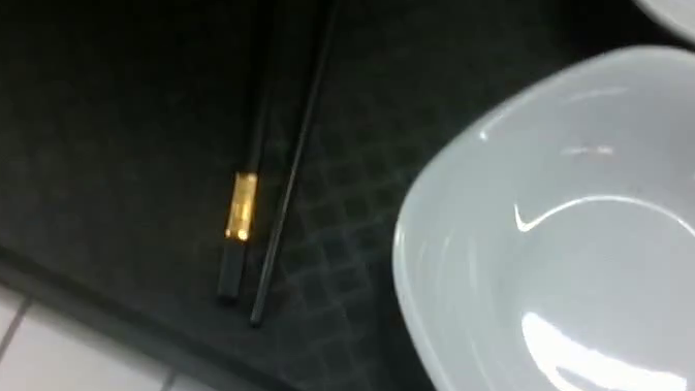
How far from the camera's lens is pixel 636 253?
0.288 metres

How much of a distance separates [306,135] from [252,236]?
0.037m

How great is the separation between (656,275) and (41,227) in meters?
0.189

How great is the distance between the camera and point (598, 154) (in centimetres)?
28.7

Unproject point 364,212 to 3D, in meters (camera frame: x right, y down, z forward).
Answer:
(0.005, 0.005, 0.294)

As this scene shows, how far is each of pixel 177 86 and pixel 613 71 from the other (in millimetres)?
137

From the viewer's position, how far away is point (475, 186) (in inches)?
10.86

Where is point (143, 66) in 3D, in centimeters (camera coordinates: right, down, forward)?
(-6.6, -4.2, 30.7)

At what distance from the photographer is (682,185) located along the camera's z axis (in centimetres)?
28.7

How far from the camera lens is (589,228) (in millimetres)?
289

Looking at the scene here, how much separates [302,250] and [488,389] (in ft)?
0.236

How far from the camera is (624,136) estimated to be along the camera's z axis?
285 mm

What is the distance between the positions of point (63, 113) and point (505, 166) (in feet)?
0.458

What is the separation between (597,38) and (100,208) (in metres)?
0.172

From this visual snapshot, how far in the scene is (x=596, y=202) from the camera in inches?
11.44

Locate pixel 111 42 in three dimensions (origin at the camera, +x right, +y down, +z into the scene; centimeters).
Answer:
(-7.7, -4.9, 31.0)

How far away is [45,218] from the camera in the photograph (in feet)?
0.950

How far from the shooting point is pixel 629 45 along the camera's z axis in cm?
31.7
